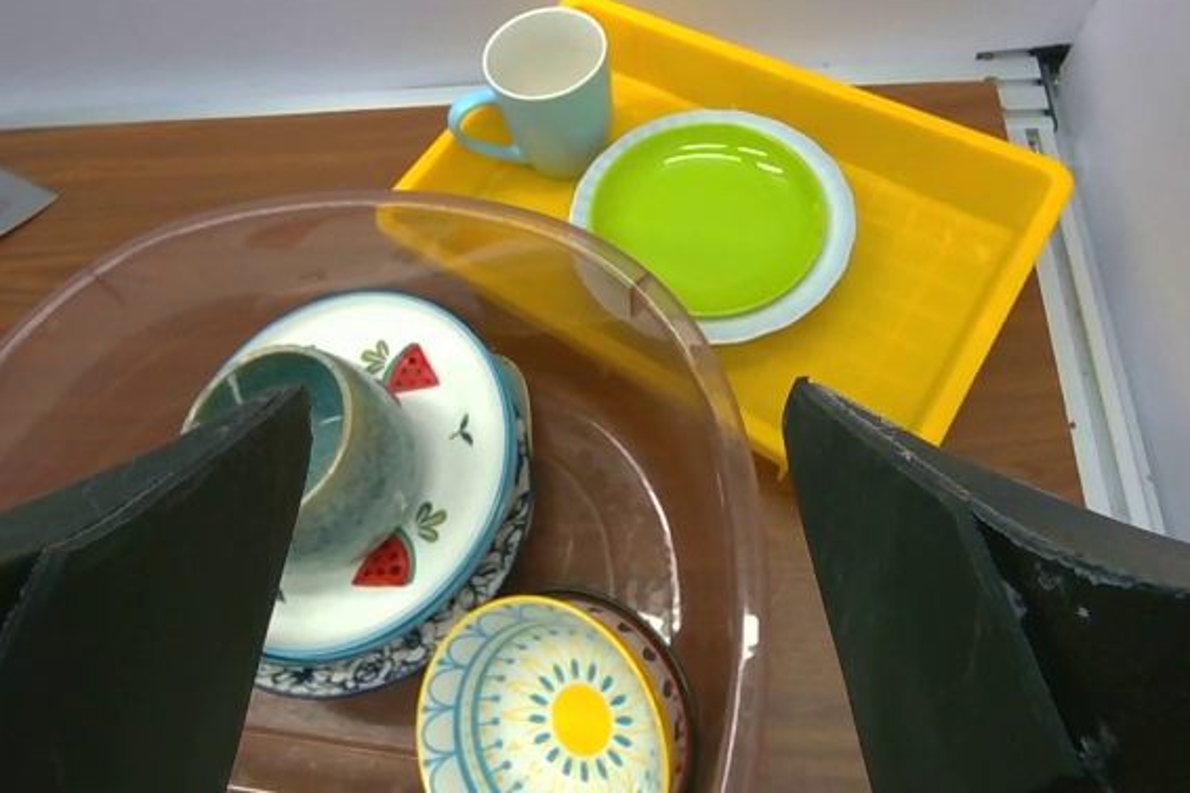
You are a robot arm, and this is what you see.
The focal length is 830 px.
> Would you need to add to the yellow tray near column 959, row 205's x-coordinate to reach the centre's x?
No.
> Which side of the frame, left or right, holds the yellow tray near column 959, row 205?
Right.
